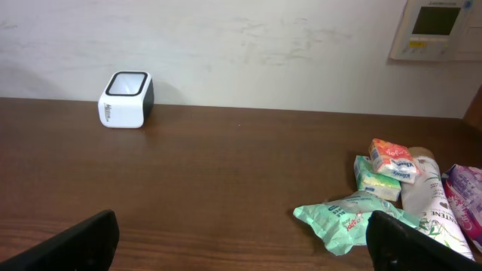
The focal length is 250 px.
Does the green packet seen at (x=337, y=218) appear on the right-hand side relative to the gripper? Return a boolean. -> True
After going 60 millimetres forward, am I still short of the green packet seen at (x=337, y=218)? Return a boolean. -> True
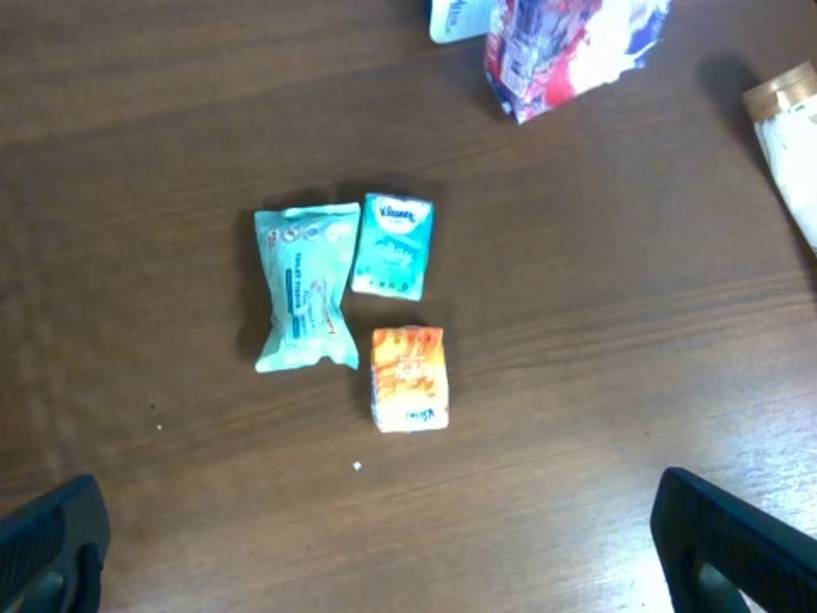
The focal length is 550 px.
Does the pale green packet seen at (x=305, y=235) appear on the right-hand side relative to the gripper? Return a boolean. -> False
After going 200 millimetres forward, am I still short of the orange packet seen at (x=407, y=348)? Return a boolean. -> True
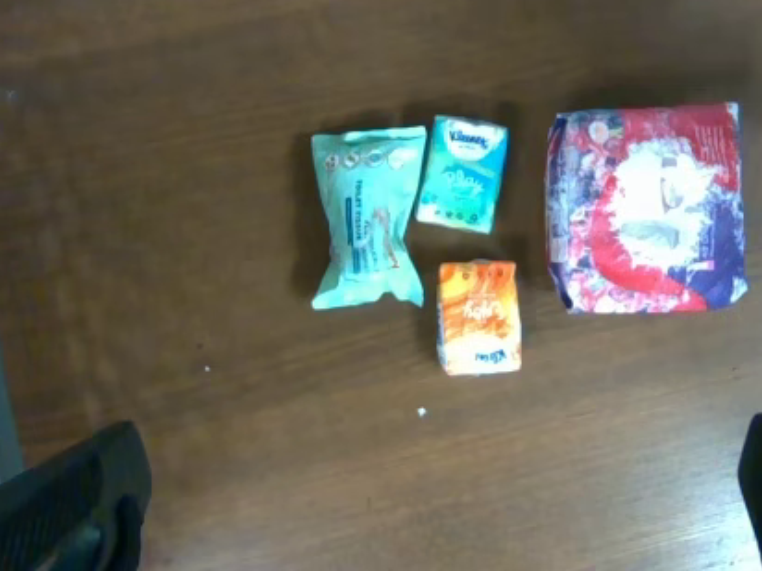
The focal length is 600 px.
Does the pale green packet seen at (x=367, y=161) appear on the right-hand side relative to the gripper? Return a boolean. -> False
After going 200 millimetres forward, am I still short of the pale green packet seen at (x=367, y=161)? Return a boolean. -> True
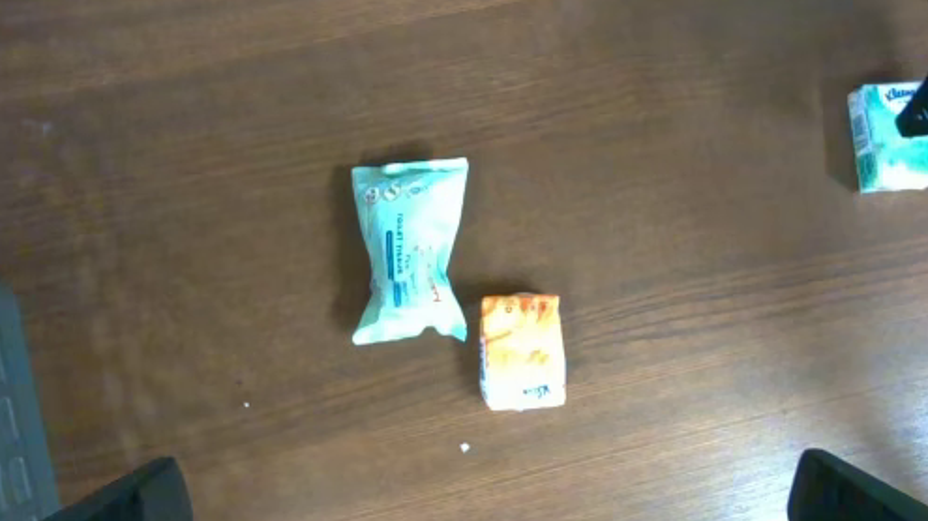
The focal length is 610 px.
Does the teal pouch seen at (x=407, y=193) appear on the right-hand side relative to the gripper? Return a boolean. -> False
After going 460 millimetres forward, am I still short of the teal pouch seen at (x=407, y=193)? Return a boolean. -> False
